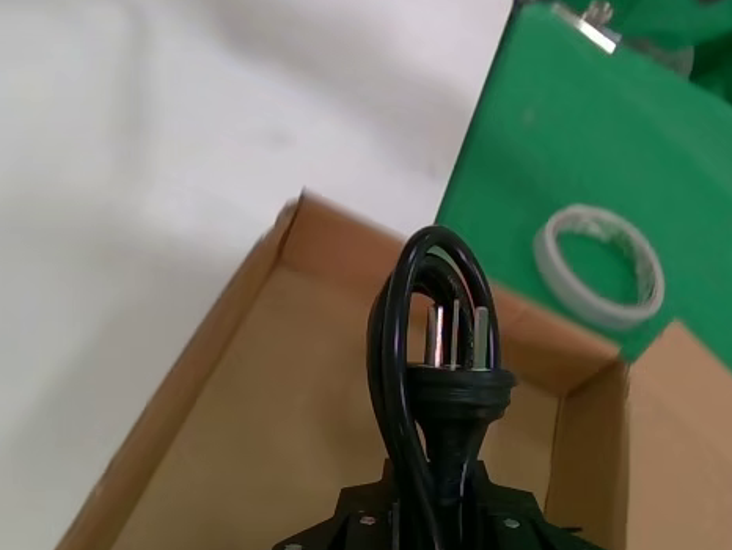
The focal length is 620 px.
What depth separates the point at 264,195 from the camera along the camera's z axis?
0.35 metres

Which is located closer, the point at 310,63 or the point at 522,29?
the point at 310,63

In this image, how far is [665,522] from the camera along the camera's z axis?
0.27 m

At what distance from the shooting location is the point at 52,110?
1.092 feet

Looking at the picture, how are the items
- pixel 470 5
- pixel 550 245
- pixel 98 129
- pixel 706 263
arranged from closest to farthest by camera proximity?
pixel 98 129
pixel 550 245
pixel 706 263
pixel 470 5

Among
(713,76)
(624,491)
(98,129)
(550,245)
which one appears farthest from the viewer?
(713,76)

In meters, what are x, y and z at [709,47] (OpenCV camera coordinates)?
(0.722, -0.478, 1.229)

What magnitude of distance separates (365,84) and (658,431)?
11.56 inches

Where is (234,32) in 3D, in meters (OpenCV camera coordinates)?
(-0.089, -0.166, 0.418)

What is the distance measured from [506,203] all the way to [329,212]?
0.555 feet

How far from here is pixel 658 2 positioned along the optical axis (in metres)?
1.08

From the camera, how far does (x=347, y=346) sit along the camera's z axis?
31.4 centimetres

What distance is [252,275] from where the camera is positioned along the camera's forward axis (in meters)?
0.28

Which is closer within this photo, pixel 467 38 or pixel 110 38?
pixel 110 38

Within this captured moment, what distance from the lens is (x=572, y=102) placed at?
0.52 meters

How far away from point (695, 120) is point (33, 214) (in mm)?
567

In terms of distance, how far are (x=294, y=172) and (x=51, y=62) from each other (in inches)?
5.85

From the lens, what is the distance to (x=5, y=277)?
277 millimetres

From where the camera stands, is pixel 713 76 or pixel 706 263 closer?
pixel 706 263

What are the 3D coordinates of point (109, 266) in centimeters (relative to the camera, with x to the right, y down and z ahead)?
(-12.1, -0.4, 29.6)

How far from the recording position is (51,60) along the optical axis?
351 millimetres

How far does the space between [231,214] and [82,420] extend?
128mm

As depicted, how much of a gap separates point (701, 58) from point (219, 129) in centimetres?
121.7
